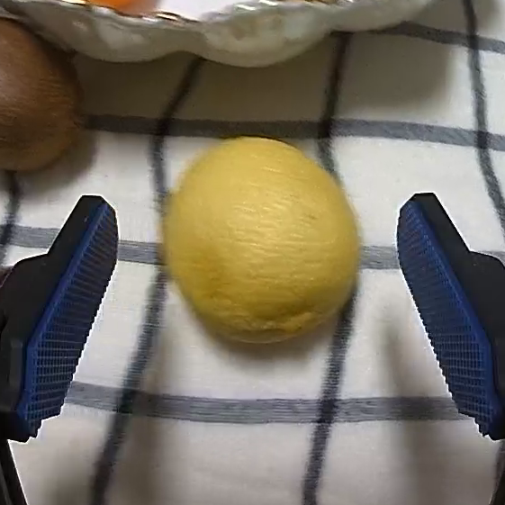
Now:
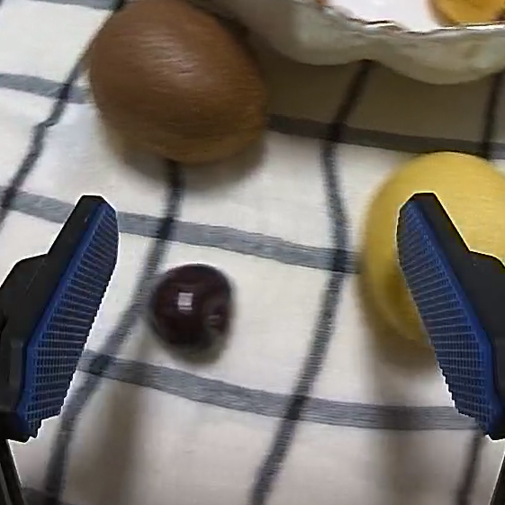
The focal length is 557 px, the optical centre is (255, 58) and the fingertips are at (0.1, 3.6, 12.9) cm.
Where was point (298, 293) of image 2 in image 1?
[127, 288]
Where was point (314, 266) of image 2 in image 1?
[141, 261]
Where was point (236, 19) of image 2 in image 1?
[44, 28]
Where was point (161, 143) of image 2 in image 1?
out of view
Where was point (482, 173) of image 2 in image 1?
[270, 155]
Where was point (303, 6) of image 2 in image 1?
[77, 10]
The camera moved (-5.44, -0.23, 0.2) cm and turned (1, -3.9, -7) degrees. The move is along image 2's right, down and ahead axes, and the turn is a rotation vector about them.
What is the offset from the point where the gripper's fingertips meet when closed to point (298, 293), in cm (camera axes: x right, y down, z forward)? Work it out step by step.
Same point in image 1: (127, 288)
Lens distortion: too large to triangulate
Estimated depth ≈ 16.9 cm
Right of the camera ≈ 1.4 cm
Down from the camera ≈ 7.6 cm
From the fingertips = (right, down, depth) − fingertips = (1.4, 7.6, 16.9) − (0.1, 3.6, 12.9) = (1.3, 4.0, 4.0) cm
If I closed now, would that point be between the fingertips? no
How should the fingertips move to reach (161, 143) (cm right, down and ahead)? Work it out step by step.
Same point in image 1: out of view, so can't triangulate
Estimated depth ≈ 17.7 cm
Right of the camera ≈ -3.1 cm
Down from the camera ≈ 2.8 cm
From the fingertips = (right, down, depth) − fingertips = (-3.1, 2.8, 17.7) − (0.1, 3.6, 12.9) = (-3.2, -0.8, 4.8) cm
If I closed now, would that point be between the fingertips? no
